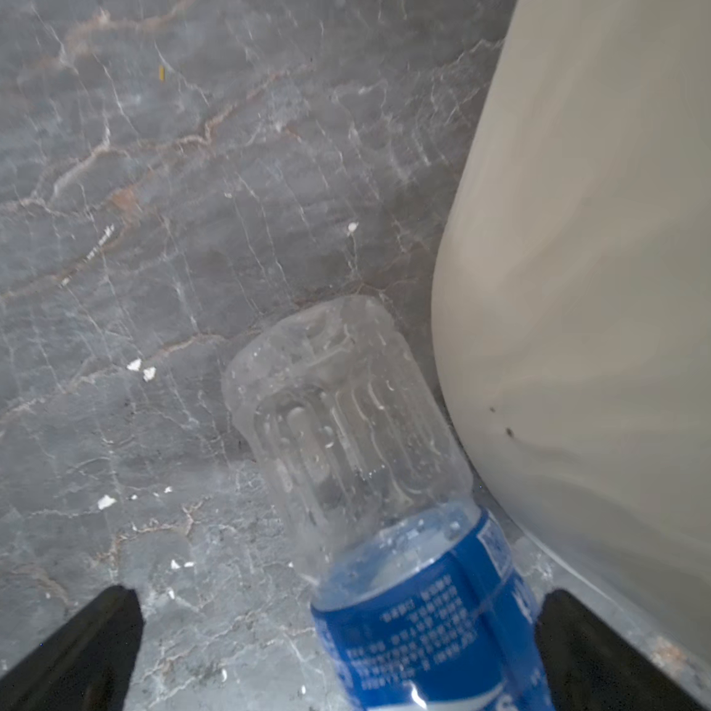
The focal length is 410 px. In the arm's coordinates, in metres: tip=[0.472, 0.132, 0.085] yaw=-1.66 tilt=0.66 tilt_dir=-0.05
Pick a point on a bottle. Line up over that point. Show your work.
Bottle: pixel (423, 605)
Going straight down, the gripper lands at: (335, 585)
Gap right in the image ≈ 0.022 m
Gap up in the image ≈ -0.003 m
Image right, in the arm's axes = (cos(yaw), sin(yaw)) = (cos(-1.66), sin(-1.66)) = (-0.089, -0.996)
Image up, in the arm's axes = (-sin(yaw), cos(yaw)) = (0.996, -0.089)
Move = gap right × image right + gap up × image up = 0.022 × (-0.089, -0.996) + (-0.003) × (0.996, -0.089) = (-0.005, -0.022) m
Goal = tip + move = (0.472, 0.132) + (-0.005, -0.022) = (0.467, 0.110) m
Length of the move = √((-0.005)² + (-0.022)²) = 0.023 m
Lined up already (within 0.02 m)? 0.023 ≥ 0.02, so no
